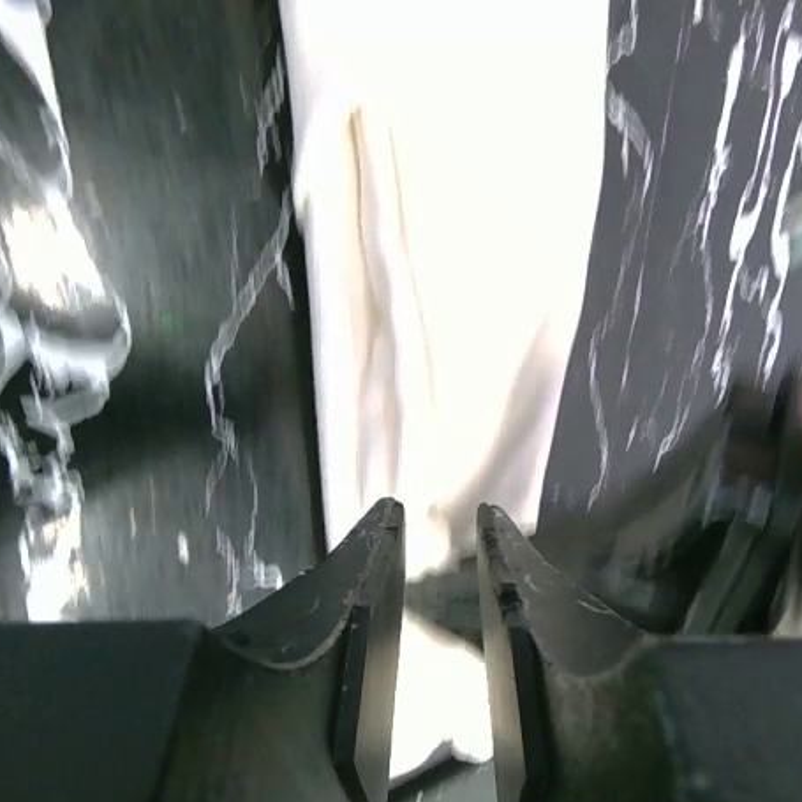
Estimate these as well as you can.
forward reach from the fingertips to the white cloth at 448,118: 10.7 cm
